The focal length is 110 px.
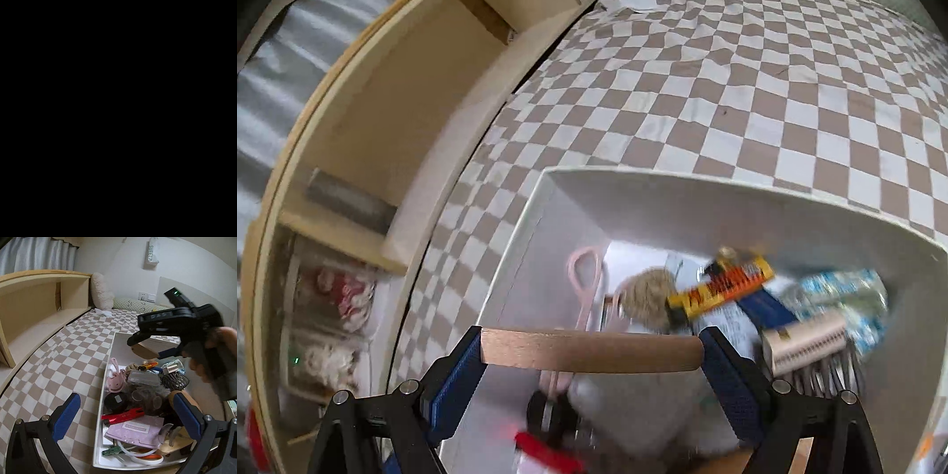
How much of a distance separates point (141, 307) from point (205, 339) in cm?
92.2

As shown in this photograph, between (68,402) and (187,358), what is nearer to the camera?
(68,402)

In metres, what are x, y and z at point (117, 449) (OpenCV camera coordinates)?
(-0.004, 0.153, 0.136)

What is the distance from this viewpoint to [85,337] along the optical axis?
0.48 m

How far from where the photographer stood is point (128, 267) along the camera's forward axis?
2.736ft

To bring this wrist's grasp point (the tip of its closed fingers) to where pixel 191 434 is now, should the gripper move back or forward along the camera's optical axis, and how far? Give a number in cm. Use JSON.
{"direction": "back", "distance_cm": 7.1}

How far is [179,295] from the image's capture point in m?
0.15

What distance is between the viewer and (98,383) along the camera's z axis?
0.29 metres

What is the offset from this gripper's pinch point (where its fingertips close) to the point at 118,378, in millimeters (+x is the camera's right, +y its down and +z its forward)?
(-8, 10, 122)

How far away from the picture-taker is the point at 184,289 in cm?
86.0

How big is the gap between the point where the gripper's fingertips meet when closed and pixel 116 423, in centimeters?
9.7

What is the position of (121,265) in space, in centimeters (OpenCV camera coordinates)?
(0.9, -87.4, 83.6)

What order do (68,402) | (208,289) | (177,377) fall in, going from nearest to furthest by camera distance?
(68,402) < (177,377) < (208,289)

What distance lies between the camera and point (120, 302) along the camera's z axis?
936 mm

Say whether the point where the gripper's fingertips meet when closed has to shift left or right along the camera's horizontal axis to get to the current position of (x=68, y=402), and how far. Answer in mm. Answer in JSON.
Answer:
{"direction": "left", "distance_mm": 55}

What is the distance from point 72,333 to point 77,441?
0.45m

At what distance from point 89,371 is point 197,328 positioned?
0.30m

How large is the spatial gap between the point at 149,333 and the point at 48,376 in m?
0.29

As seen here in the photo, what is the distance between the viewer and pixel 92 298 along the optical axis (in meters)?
0.79

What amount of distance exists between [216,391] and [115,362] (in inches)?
10.47

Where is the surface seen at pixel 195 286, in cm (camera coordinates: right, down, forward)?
(78.6, -74.6, 80.0)

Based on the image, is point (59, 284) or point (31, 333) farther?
point (59, 284)

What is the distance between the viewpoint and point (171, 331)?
5.62 inches

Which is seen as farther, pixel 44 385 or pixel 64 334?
pixel 64 334

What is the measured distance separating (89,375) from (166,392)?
21.5 cm

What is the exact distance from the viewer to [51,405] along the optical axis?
0.21 metres

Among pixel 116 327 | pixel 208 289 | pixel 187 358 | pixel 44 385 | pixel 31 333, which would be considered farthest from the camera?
pixel 208 289
